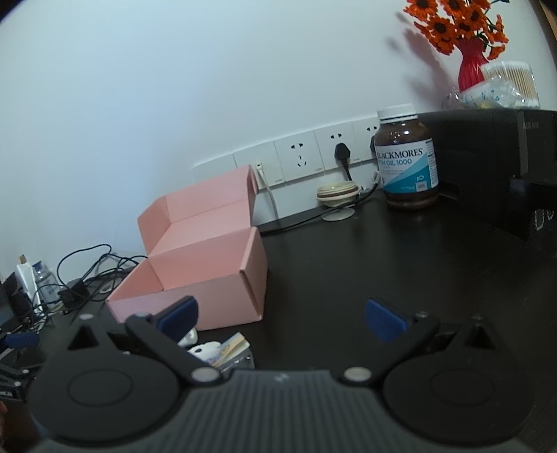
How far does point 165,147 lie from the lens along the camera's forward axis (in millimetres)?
483

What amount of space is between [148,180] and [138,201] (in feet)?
0.179

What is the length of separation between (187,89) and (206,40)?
0.122m

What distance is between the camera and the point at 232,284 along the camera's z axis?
22.4 centimetres

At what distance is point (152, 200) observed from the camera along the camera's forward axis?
1.688 ft

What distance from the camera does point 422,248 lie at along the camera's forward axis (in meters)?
0.270

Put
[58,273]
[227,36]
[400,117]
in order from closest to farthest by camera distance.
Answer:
[400,117], [227,36], [58,273]

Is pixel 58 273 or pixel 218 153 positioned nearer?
pixel 218 153

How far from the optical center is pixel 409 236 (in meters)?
0.305

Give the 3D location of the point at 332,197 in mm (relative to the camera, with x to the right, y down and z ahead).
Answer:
(99, -74, 467)

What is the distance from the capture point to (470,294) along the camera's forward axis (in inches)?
6.95

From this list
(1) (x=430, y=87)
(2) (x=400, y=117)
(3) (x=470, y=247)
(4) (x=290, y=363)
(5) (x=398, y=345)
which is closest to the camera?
(5) (x=398, y=345)

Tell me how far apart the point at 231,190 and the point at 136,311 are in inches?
10.28

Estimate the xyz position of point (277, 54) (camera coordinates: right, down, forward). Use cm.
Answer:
(-0.4, -38.3, 44.0)

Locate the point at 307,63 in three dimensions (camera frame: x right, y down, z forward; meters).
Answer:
(0.059, -0.366, 0.450)

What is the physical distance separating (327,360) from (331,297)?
0.080 m

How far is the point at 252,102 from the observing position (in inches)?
18.57

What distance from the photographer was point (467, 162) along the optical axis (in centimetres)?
31.1

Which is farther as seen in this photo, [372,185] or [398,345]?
[372,185]

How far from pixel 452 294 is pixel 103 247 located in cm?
68.5

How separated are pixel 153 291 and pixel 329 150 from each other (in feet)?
1.375

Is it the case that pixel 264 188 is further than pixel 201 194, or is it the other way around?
pixel 264 188

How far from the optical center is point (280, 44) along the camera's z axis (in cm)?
43.3
